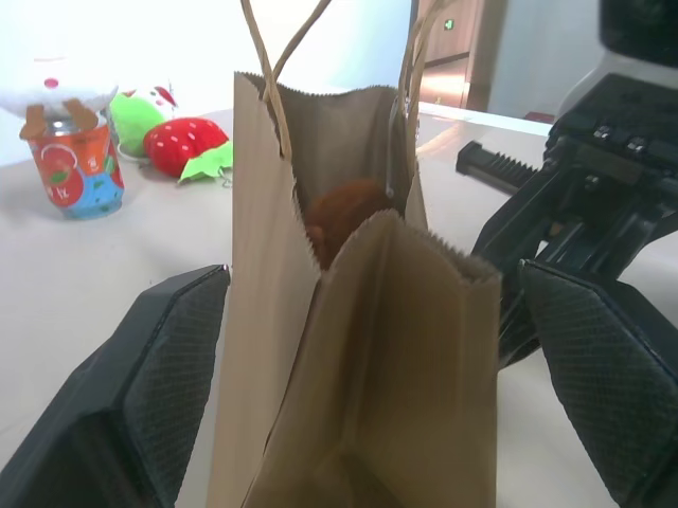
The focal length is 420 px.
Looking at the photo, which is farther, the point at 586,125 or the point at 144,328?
the point at 586,125

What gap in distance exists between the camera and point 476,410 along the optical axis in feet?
0.311

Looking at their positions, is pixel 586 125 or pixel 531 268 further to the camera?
pixel 586 125

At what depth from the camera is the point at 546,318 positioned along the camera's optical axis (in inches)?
3.50

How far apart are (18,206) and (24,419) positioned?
0.284m

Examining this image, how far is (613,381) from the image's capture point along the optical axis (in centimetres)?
6.8

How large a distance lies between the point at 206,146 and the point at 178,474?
44.3 cm

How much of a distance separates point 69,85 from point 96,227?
4.76 inches

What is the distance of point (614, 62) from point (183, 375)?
0.161 m

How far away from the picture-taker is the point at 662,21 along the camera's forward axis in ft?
0.378

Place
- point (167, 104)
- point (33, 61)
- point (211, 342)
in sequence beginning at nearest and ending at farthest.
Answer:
point (211, 342), point (33, 61), point (167, 104)

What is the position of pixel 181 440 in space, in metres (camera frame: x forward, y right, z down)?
(0.071, -0.027, 0.032)

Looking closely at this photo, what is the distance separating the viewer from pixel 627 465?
65mm

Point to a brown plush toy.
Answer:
(344, 211)

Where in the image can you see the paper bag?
(351, 350)

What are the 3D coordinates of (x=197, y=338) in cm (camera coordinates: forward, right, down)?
(8.0, -2.7, 1.6)

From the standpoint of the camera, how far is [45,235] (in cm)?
36.3

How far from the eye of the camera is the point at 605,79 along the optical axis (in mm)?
140

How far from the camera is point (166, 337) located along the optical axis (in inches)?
2.65
